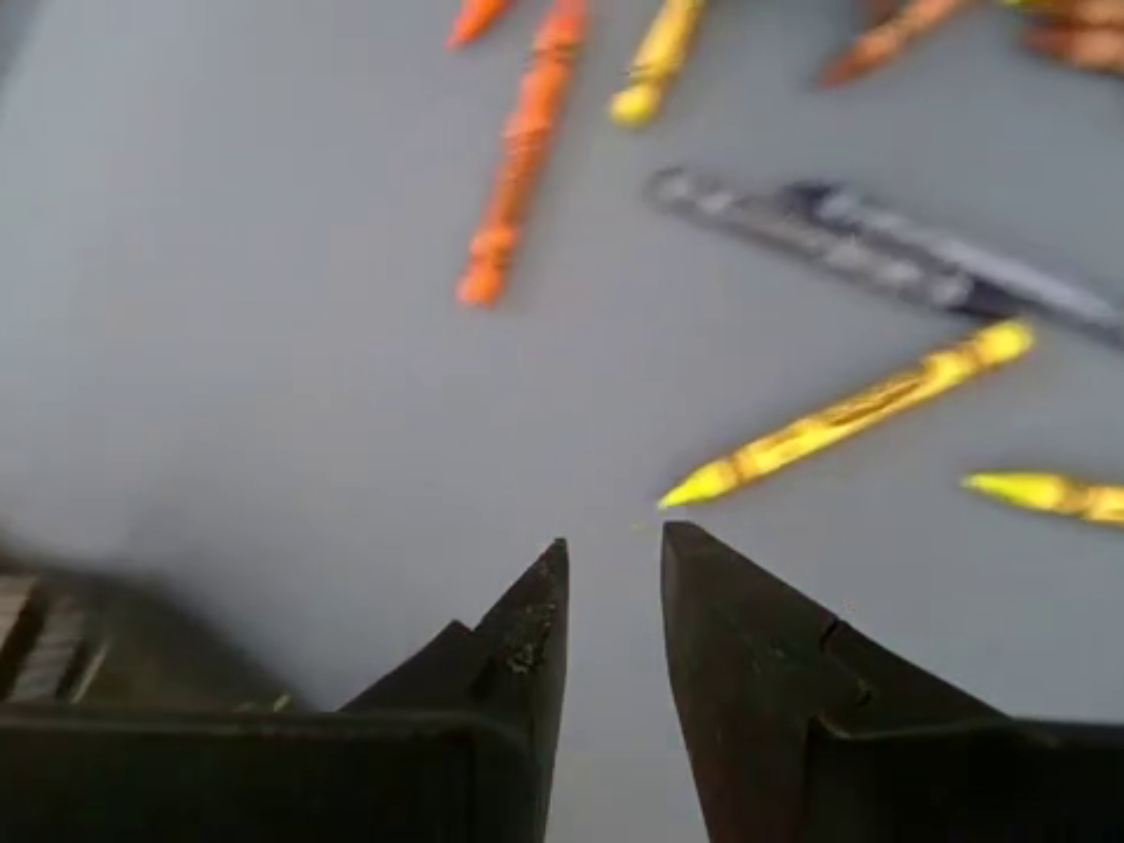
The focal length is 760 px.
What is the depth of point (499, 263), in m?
0.22
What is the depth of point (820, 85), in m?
0.20
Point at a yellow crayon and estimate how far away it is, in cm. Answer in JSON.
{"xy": [858, 410], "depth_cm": 18.4}
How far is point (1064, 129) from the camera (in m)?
0.18
